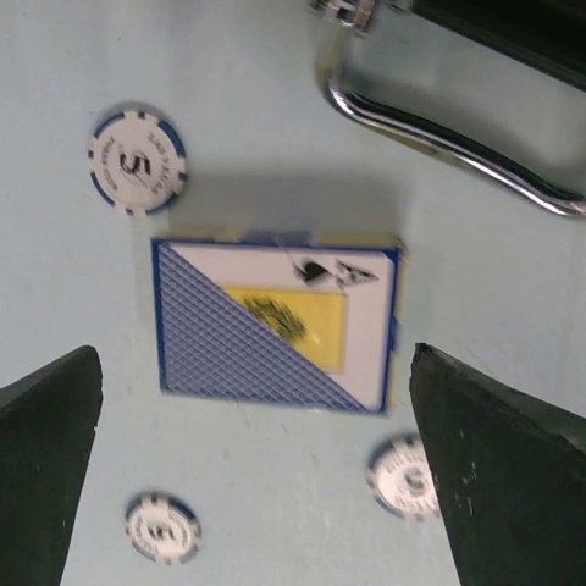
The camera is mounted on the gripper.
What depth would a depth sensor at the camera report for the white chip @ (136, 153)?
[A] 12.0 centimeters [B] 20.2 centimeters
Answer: B
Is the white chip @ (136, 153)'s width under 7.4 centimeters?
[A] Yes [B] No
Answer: A
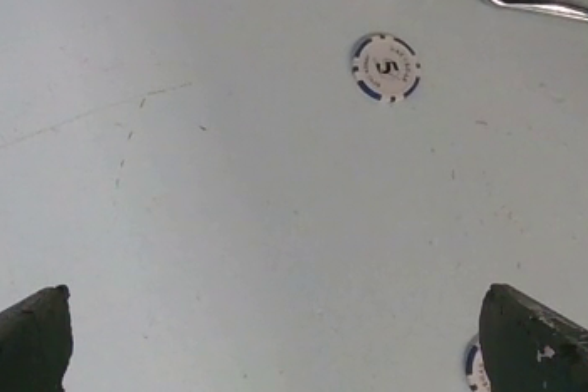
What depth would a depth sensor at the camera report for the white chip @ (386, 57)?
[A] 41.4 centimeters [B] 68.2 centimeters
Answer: A
